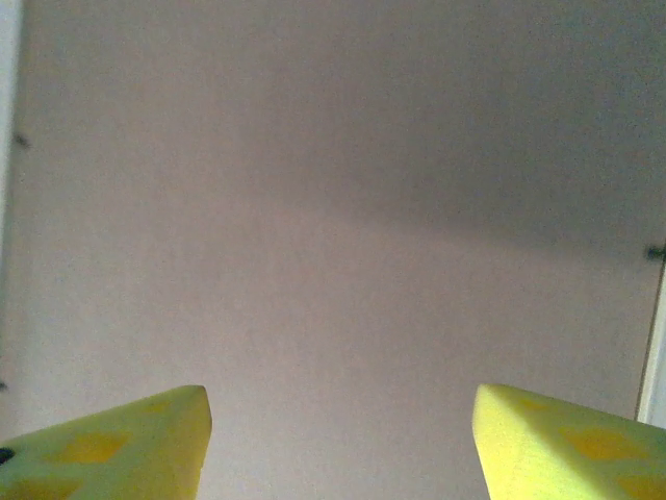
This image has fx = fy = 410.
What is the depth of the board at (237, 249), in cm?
21.7
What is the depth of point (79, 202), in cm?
23.3
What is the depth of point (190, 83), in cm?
21.5
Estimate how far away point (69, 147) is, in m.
0.234
